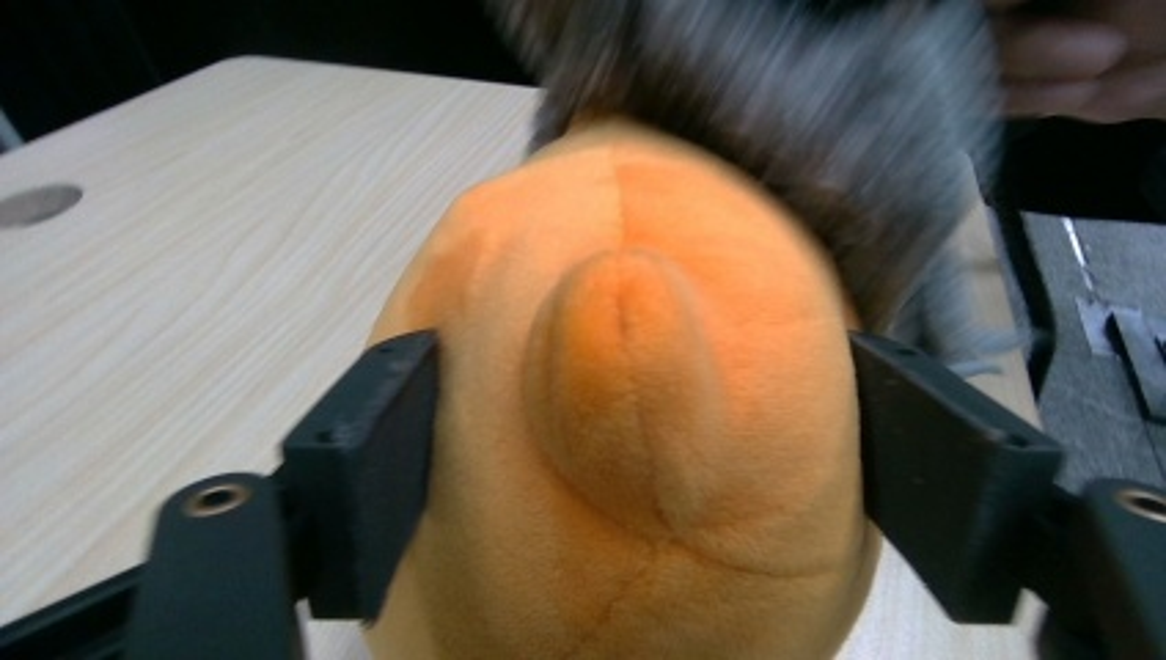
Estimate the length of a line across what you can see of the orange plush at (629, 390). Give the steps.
Real span ≈ 5.8 cm
Endpoints: (441, 390), (853, 390)
Span in the image = 853 − 441 = 412 px
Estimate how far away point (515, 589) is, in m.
0.078
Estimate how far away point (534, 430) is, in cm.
7.9
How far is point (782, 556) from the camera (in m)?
0.075
